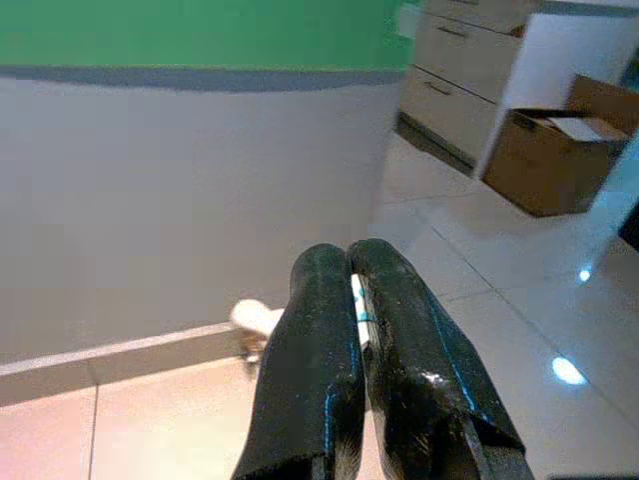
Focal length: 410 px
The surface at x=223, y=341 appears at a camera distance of 0.888 metres.
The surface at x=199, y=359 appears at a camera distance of 0.892 metres.
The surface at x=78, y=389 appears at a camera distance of 0.828 metres.
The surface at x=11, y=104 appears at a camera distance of 0.517 metres.
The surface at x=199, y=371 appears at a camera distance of 0.893 metres.
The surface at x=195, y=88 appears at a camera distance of 0.576 metres.
